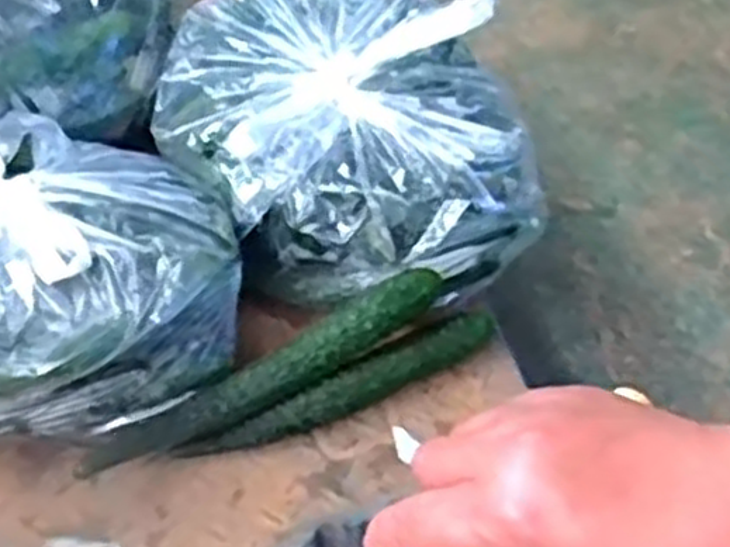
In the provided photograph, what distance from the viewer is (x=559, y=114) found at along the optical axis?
1175 mm

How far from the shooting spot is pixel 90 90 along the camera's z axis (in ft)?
2.714

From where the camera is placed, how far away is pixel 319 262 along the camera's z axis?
783 millimetres

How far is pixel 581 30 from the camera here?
1252 mm

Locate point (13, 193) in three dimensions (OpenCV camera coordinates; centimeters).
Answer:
(-26.3, -6.0, 72.9)

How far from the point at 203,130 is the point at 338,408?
249mm

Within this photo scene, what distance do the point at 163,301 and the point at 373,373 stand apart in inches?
6.73

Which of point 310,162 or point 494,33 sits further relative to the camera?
point 494,33

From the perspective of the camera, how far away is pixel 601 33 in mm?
1262

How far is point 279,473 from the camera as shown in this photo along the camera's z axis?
2.451ft

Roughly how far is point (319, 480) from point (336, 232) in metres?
0.187

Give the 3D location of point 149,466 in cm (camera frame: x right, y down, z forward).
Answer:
(-16.4, 14.6, 75.2)

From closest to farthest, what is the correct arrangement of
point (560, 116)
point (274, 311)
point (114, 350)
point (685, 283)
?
point (114, 350), point (274, 311), point (685, 283), point (560, 116)

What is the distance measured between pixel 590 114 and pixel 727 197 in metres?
0.185

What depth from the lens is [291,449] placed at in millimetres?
759

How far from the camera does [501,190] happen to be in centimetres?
76.8

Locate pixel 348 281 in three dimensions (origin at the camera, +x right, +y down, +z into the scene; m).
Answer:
(-0.014, 0.007, 0.802)

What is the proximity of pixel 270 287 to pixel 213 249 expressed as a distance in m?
0.108

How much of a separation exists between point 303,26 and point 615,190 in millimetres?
466

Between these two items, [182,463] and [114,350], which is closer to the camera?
[114,350]

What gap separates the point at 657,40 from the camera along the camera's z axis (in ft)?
4.215

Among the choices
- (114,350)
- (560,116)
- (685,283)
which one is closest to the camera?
(114,350)

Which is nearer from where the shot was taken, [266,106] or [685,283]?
[266,106]
